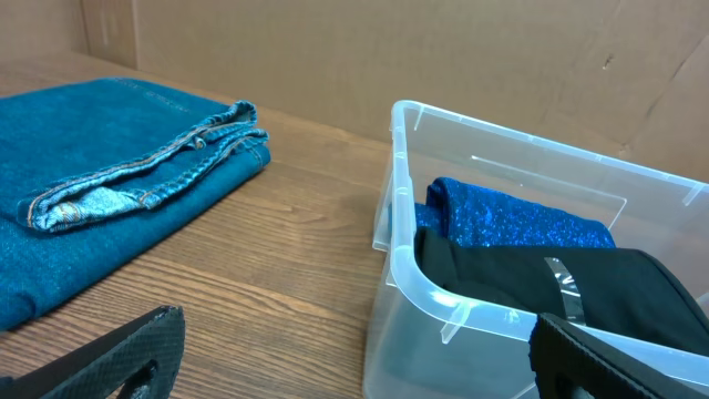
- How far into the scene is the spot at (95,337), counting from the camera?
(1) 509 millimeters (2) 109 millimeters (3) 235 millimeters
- (3) 235 millimeters
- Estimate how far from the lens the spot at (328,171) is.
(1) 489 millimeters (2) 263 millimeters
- (1) 489 millimeters
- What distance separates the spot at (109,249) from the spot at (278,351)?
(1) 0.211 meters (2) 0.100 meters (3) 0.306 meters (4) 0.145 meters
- (4) 0.145 meters
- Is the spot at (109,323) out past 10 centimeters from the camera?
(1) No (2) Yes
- (2) Yes
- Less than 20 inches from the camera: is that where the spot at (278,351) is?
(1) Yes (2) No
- (1) Yes
